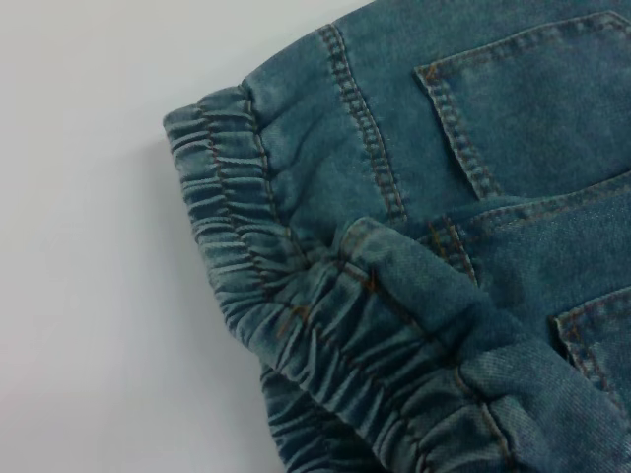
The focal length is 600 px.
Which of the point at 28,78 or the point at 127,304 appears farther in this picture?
the point at 28,78

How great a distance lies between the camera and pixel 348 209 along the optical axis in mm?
267

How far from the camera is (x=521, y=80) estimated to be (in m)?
0.30

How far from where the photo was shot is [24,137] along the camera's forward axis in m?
0.31

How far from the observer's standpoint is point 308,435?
0.23 meters

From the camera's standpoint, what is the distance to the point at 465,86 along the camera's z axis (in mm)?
297

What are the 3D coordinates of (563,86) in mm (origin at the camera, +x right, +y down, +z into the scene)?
(124, -75, 296)

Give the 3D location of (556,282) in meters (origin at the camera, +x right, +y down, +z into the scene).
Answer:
(0.102, 0.018, 0.250)

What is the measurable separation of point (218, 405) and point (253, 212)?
3.35 inches

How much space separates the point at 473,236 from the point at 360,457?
0.337 ft

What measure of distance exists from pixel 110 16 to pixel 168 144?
0.321 ft

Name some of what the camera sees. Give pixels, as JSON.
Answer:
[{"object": "bunched elastic", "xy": [325, 325]}]

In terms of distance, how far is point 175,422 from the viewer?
24.4 centimetres

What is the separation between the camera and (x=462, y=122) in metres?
0.29

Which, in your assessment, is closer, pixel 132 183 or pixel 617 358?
pixel 617 358

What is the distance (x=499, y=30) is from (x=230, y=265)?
18.3cm

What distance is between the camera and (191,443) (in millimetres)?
240

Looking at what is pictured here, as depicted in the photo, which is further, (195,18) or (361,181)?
(195,18)
